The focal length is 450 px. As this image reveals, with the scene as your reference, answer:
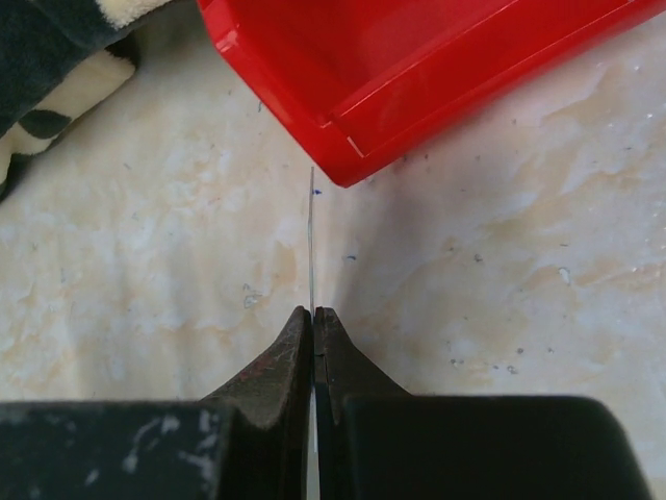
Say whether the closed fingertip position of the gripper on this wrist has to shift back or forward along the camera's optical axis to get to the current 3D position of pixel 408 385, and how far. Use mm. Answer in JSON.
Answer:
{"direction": "forward", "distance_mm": 36}

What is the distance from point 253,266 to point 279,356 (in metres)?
0.13

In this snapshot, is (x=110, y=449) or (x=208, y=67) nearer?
(x=110, y=449)

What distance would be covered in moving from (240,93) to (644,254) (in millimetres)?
189

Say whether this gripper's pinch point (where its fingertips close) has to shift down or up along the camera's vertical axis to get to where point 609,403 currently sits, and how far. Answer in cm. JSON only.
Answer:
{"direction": "down", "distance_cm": 3.1}

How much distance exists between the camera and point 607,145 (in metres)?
0.15

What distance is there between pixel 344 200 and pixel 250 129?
0.215 feet

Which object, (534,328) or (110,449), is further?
(534,328)

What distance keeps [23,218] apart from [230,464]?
357 mm

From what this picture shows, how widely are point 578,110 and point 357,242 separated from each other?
9.7cm

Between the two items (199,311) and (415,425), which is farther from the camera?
(199,311)

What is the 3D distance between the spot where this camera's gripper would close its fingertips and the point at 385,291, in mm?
50

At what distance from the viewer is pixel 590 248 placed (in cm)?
15.6

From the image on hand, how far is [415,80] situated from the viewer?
14.2 cm

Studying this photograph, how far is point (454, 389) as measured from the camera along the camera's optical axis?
17.6 cm

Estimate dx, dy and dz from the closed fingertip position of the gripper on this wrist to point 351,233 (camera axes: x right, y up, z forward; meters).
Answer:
(0.013, 0.029, 0.050)

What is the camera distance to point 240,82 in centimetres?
22.9

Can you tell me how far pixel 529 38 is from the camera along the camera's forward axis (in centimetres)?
13.6

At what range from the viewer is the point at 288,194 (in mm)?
214

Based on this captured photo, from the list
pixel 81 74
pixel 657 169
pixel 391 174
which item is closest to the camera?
pixel 657 169

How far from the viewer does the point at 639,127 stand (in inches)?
5.94

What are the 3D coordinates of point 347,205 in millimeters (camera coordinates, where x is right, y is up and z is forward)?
(6, 20, 200)

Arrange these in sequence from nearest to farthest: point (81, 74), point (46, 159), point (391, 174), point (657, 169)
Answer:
point (657, 169)
point (391, 174)
point (81, 74)
point (46, 159)

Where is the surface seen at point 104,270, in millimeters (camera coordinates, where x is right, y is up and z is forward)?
(-141, -13, 275)

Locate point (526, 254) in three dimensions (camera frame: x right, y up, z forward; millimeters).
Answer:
(71, -2, 166)

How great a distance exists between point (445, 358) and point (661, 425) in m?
0.07

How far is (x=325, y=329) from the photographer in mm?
120
